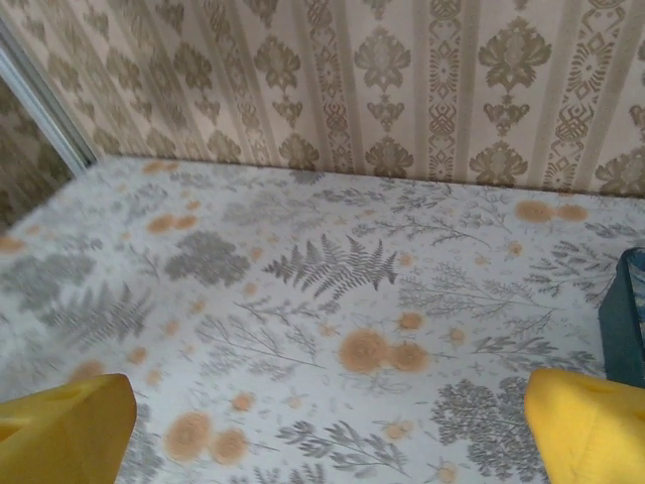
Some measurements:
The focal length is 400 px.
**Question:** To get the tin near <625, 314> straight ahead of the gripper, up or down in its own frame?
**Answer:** down

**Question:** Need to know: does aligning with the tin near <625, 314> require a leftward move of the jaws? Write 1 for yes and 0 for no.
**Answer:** 0

